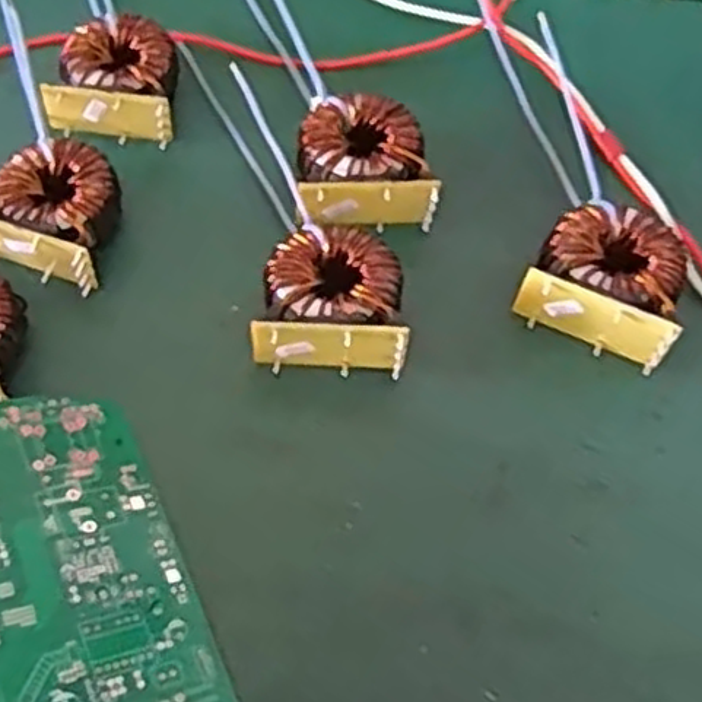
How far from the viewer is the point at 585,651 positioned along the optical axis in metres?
0.445

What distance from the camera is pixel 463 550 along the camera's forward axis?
1.524 ft

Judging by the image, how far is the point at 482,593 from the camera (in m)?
0.454

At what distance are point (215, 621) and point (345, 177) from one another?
0.245 meters

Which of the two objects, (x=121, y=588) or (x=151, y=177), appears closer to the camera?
(x=121, y=588)

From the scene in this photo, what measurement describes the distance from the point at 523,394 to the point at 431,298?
2.80 inches

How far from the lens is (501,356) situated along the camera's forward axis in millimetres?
515

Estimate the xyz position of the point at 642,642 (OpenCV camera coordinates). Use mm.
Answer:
(127, 130, 449)

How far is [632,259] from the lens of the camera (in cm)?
51.5

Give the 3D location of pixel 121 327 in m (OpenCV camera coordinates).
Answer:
(-0.126, -0.013, 0.506)

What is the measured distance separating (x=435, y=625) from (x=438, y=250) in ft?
0.695

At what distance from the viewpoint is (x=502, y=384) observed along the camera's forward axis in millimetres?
509

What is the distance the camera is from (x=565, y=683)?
437 mm

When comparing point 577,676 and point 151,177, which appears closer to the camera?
point 577,676

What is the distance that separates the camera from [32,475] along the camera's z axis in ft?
1.418

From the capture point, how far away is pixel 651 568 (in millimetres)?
467

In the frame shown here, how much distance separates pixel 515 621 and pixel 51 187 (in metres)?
0.327

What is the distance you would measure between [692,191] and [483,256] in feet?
0.423

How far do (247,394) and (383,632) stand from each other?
0.450ft

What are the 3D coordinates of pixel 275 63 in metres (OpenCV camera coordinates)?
(-0.051, -0.186, 0.614)
